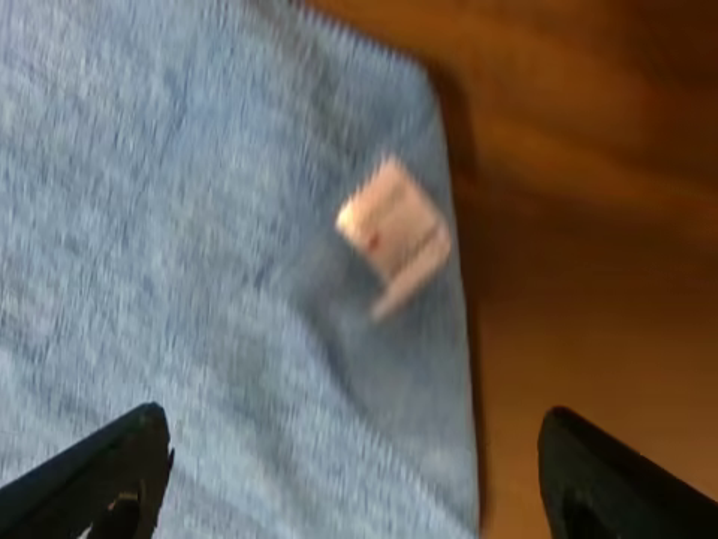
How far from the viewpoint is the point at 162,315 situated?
14.9cm

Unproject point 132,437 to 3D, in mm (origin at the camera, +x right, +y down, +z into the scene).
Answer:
(-38, 28, 80)

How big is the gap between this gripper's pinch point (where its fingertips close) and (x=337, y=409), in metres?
0.05

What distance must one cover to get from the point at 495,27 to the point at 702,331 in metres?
0.10

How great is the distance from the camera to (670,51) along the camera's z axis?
13.6 centimetres

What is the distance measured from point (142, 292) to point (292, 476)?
0.240 ft

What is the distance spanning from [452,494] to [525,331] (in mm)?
54

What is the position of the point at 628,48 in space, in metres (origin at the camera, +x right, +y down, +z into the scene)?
(0.076, -0.062, 0.137)

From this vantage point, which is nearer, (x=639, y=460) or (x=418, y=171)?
(x=639, y=460)

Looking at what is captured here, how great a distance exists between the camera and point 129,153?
0.15 meters

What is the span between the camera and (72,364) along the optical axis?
0.15 metres

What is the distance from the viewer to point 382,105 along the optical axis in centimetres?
14.1

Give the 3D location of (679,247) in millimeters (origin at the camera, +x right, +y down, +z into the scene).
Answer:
(91, -6, 139)

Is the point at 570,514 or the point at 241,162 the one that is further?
the point at 241,162

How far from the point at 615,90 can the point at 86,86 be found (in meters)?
0.16

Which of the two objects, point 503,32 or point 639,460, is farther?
point 503,32

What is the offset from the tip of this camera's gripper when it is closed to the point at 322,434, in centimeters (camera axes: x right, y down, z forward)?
(-0.9, 1.6, 5.3)

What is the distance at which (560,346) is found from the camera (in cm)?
14.2

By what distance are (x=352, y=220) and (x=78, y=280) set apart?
8.8cm

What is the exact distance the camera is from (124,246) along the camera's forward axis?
14.8 centimetres

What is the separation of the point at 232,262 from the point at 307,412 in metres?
0.05

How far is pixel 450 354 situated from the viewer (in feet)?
0.47

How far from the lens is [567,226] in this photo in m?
0.14

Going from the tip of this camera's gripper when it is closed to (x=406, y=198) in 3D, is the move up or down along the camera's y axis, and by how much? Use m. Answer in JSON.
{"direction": "up", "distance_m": 0.055}

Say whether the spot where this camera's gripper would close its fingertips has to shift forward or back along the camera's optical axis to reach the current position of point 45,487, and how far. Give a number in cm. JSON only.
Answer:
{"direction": "back", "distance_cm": 3.4}
